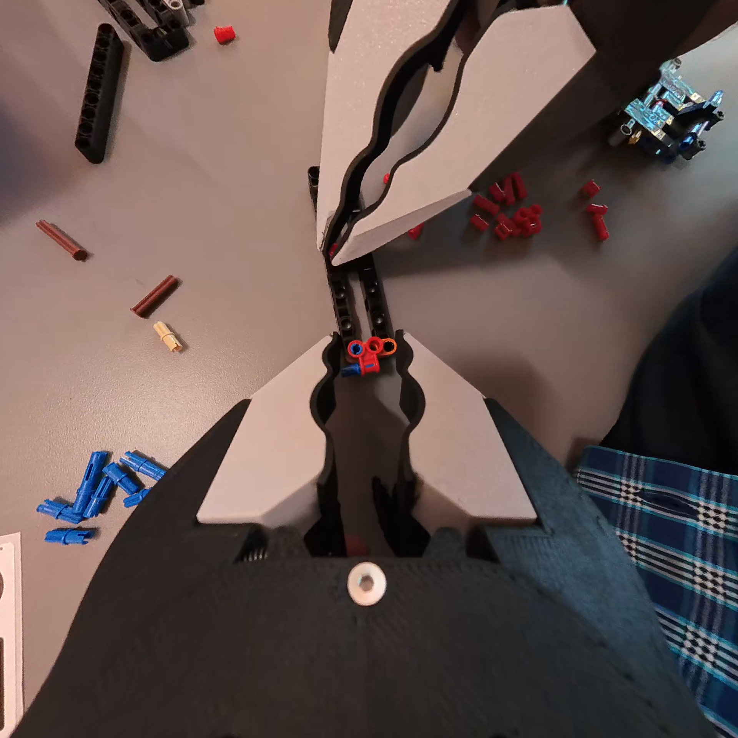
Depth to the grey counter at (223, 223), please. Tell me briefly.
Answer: 156 mm, roughly.
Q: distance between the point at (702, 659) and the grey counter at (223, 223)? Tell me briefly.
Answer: The distance is about 245 mm.
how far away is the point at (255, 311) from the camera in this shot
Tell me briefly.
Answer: 152 mm or so.
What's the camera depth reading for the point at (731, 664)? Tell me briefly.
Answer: Its depth is about 90 mm.
